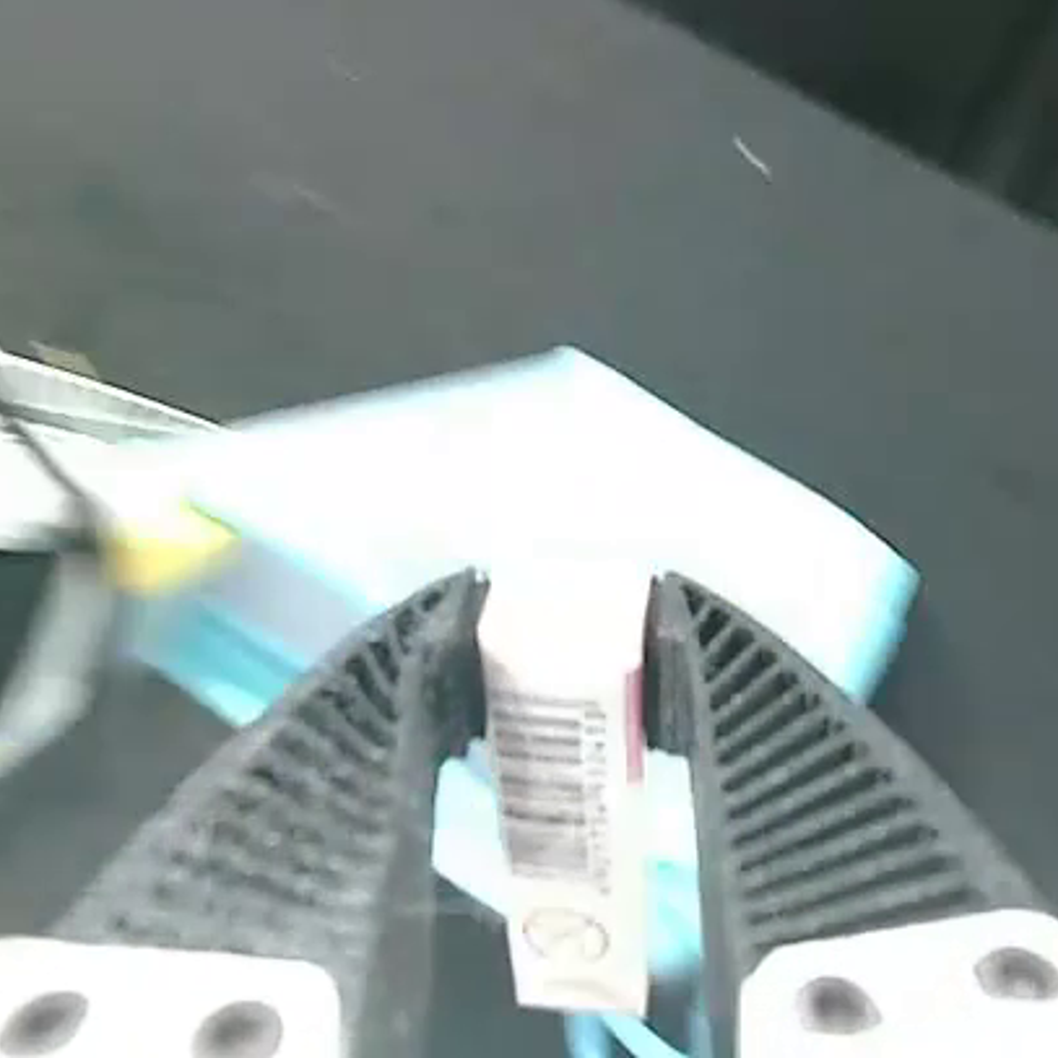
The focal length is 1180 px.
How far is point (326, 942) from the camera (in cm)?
8.2
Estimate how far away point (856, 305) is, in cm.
42.6
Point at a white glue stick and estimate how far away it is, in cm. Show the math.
Position in the image: (562, 744)
Edge pixels: (495, 782), (644, 784)
Size in the image = √((644 - 495)² + (784 - 782)²) = 149 px
Real size ≈ 1.6 cm
Distance = focal length × real size / size in the image = 1180 × 1.6 / 149 = 12.7 cm
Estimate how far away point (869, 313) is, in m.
0.424
